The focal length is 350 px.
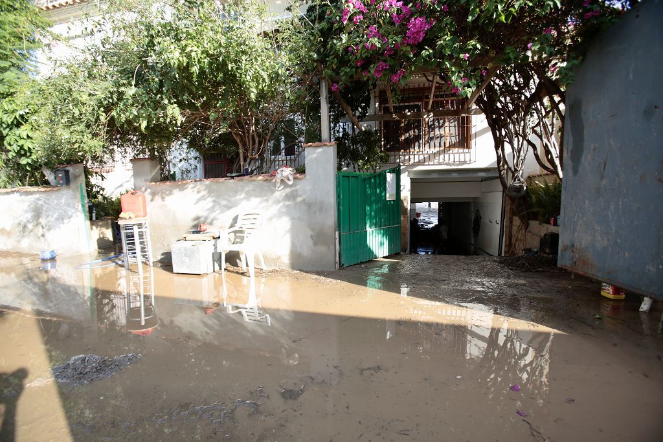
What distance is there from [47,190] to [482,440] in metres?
10.4

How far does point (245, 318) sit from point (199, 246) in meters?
2.48

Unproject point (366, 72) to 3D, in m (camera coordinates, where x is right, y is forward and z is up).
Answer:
(0.55, 5.51, 2.36)

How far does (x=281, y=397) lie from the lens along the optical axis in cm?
260

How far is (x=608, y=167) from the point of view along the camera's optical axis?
12.6 feet

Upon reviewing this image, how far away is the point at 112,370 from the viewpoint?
3.02m

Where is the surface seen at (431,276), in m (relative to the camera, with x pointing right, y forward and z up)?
(1.73, 5.99, -0.95)

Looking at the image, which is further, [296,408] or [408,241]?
[408,241]

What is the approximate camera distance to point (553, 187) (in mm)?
7180

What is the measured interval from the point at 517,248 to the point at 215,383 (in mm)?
8050

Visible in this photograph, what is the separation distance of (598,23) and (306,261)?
17.4 ft

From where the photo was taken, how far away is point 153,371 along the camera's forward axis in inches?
118

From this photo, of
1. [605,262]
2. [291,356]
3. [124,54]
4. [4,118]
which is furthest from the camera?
[4,118]

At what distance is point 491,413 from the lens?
2.37 metres

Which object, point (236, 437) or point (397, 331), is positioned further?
point (397, 331)

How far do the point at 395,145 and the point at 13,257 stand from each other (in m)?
10.3

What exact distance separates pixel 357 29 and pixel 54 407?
5633 millimetres

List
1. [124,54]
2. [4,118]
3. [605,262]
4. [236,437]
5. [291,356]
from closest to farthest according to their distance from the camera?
[236,437]
[291,356]
[605,262]
[124,54]
[4,118]

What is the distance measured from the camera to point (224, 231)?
6.90m

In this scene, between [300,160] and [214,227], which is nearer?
[214,227]

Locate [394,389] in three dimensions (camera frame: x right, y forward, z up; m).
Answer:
(0.49, 2.69, -1.31)

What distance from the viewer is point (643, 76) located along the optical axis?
11.3 feet

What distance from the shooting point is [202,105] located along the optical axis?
6.61m
